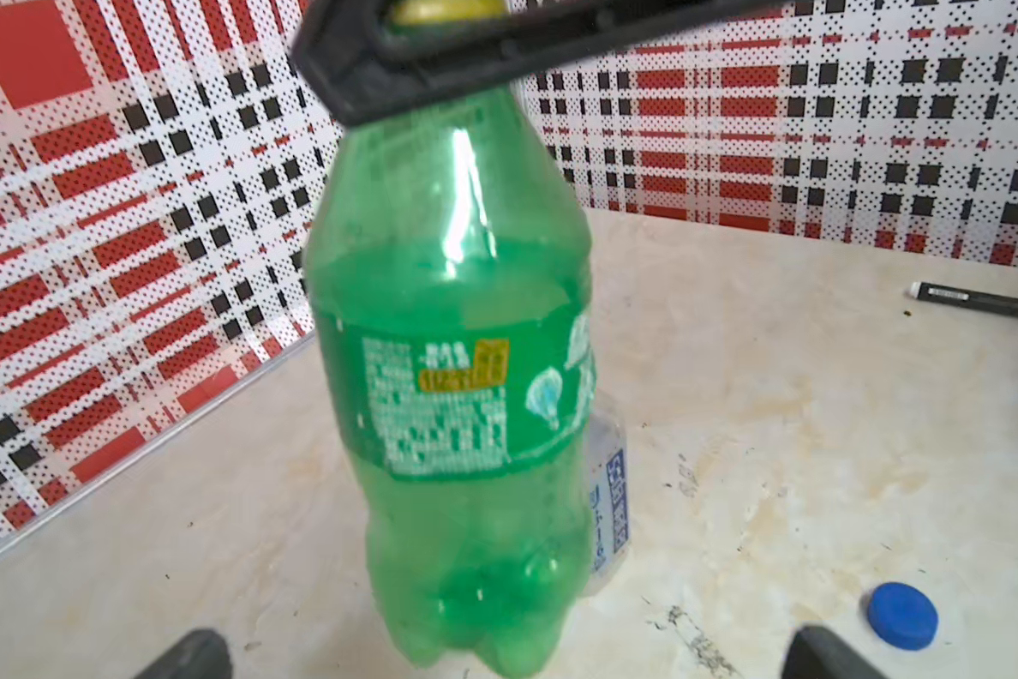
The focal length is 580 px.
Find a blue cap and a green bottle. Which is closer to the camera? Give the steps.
Blue cap: at (904, 615), depth ≈ 32.6 cm
Green bottle: at (453, 378), depth ≈ 10.7 cm
Compare the depths: 10.7 < 32.6
Closer: green bottle
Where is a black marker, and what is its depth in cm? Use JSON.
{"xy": [1005, 307], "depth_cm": 52.1}
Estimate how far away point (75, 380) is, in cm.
58.0
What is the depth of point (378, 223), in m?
0.107
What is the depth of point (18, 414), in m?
0.548
